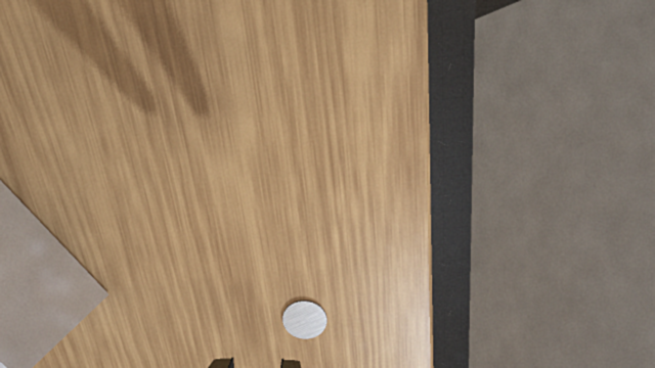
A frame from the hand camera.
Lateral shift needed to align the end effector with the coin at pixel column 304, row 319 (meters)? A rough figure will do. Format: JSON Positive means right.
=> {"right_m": 0.01}
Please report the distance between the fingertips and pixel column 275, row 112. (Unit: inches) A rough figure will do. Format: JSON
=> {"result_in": 4}
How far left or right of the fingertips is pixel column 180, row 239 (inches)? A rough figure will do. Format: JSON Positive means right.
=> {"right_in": -2}
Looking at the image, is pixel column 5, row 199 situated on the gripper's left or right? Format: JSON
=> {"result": "left"}
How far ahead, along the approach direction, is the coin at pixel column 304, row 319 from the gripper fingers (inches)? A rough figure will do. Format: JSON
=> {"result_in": 3}
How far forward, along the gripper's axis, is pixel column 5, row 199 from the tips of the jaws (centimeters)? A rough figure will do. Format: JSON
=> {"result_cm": 7}
